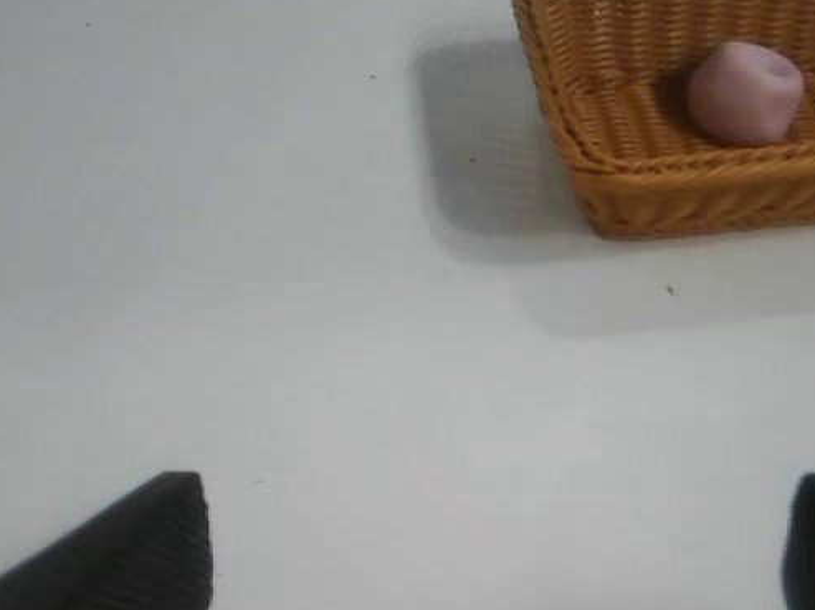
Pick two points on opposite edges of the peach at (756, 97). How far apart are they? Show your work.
True size ≈ 6.1 cm
Edges: (690, 80), (799, 108)
Size in pixels = √((799 − 690)² + (108 − 80)²) = 113 px
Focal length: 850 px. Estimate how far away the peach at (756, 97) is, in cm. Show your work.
Distance from the camera = focal length × true size ÷ size in pixels = 850 × 6.1 ÷ 113 = 45.9 cm
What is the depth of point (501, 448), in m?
0.369
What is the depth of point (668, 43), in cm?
49.5
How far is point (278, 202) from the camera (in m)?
0.452
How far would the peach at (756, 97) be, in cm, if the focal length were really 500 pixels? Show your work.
Distance from the camera = focal length × true size ÷ size in pixels = 500 × 6.1 ÷ 113 = 27.0 cm
